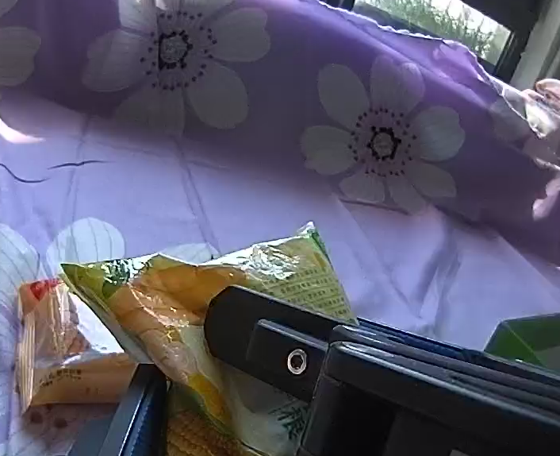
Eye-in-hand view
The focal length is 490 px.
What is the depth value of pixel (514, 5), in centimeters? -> ~132.4 centimeters
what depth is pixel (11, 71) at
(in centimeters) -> ~48.8 centimeters
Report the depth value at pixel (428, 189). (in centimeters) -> ~63.4 centimeters
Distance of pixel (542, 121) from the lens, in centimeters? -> ~67.6 centimeters
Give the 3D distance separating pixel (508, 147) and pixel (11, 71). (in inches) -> ~26.4 inches
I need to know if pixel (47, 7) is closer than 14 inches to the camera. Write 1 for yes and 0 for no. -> 0
